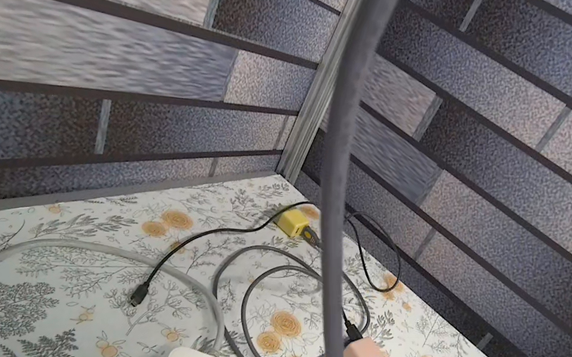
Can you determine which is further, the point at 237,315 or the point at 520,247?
the point at 520,247

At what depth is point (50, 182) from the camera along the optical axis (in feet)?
1.758

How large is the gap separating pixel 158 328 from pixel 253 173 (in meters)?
0.426

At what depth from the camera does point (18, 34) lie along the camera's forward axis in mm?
442

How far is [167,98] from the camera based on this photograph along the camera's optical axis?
1.965 ft

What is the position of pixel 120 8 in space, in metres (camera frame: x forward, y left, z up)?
(0.499, 0.177, 0.170)

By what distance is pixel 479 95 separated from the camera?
64.7 cm

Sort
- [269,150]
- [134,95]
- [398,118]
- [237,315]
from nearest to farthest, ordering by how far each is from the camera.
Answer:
1. [237,315]
2. [134,95]
3. [398,118]
4. [269,150]

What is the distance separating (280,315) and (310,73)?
466 mm

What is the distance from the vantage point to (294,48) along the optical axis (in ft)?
2.407

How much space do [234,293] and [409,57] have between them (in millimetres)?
492

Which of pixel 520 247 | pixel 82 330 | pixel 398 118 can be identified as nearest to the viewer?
pixel 82 330

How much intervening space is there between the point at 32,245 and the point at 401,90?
0.591 metres

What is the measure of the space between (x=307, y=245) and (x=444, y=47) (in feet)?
1.265

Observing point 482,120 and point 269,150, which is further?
point 269,150

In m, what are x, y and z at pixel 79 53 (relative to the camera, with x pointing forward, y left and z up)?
(0.490, 0.220, 0.123)

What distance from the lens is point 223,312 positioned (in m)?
0.453

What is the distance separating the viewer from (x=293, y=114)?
0.828 meters

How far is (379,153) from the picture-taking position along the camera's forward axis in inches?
30.16

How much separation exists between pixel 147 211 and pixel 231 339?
0.711 feet

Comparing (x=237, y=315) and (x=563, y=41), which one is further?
(x=563, y=41)

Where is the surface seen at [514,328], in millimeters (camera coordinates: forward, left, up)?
(623, -395, -241)

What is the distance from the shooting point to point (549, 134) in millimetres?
585
